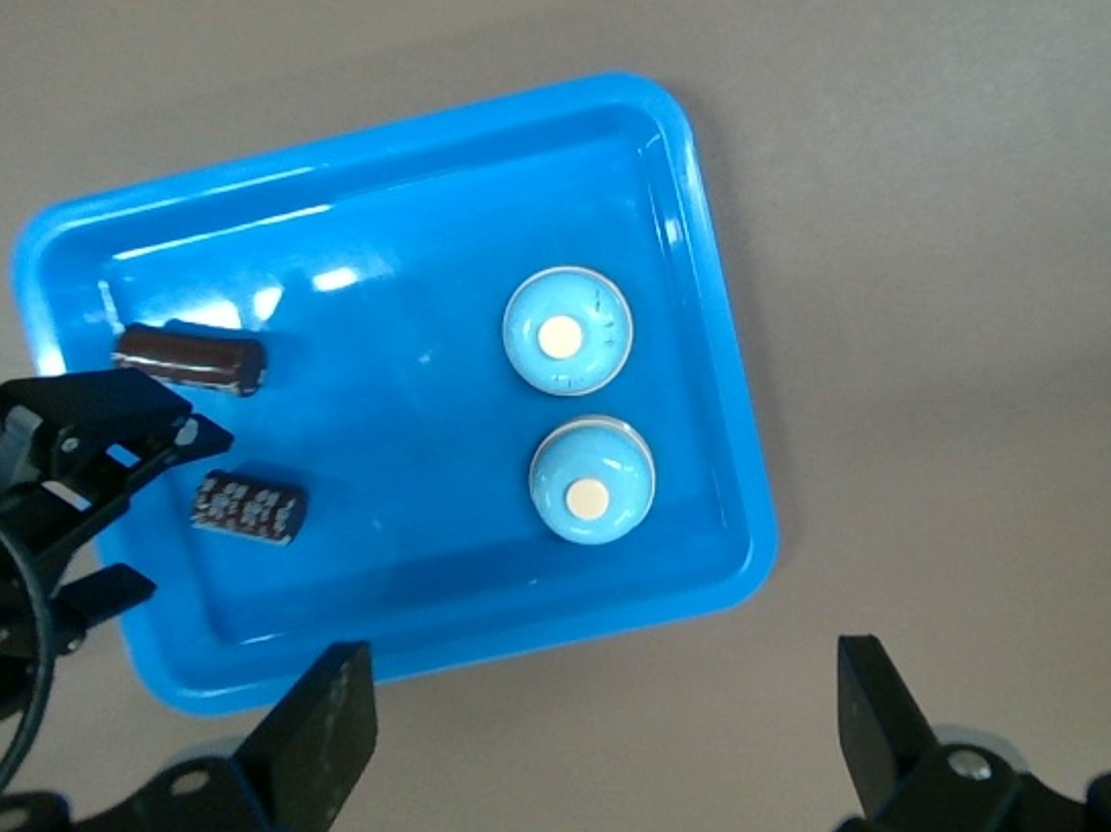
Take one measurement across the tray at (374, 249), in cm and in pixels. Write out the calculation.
Real size ≈ 26.2 cm
Edge pixels: (337, 140), (457, 662)
Size in the image = √((457 − 337)² + (662 − 140)²) = 536 px
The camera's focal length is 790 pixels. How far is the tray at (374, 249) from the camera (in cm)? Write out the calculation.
Distance from the camera = focal length × real size ÷ size in the image = 790 × 26.2 ÷ 536 = 38.6 cm
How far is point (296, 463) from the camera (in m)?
0.412
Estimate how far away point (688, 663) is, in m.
0.429
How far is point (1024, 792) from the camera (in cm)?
10.0
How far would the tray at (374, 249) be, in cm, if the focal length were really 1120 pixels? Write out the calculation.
Distance from the camera = focal length × real size ÷ size in the image = 1120 × 26.2 ÷ 536 = 54.7 cm
